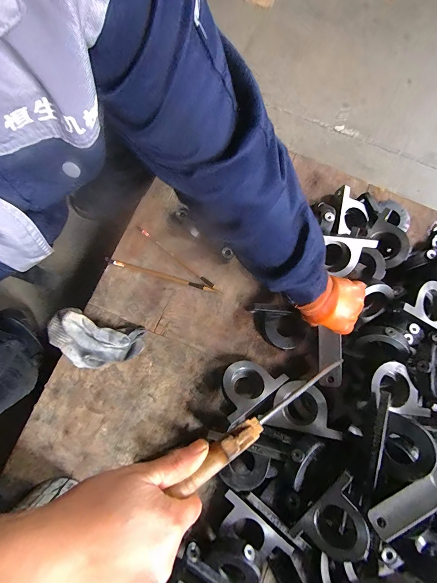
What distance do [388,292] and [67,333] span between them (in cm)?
60.2

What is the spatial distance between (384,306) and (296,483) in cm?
36.0

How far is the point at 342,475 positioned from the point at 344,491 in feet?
0.070

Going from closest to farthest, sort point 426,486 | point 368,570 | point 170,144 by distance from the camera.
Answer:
point 170,144, point 426,486, point 368,570

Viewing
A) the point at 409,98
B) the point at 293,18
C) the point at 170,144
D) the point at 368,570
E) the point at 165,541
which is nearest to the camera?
the point at 165,541

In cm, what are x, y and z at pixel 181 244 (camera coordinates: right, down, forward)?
(-7.7, -9.8, 61.0)

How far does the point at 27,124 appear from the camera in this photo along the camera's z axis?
0.641 ft

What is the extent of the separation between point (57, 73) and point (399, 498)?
626 mm

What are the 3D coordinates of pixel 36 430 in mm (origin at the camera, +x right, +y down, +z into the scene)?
(-332, 254, 532)

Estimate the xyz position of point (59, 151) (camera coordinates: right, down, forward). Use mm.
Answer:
(-124, -109, 228)

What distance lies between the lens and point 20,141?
203 mm

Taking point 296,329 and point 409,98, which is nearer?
point 296,329

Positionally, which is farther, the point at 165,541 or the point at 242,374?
the point at 242,374

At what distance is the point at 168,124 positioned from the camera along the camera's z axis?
0.215 meters

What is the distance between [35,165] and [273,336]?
1.562 ft

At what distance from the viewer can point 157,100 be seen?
199mm

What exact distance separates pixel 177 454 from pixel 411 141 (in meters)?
1.069

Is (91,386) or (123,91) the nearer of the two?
(123,91)

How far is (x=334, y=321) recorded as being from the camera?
1.590 feet

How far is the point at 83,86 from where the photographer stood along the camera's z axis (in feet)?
0.544

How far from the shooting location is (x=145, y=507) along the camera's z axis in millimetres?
185

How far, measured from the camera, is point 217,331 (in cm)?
59.9

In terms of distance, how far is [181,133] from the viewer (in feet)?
0.727
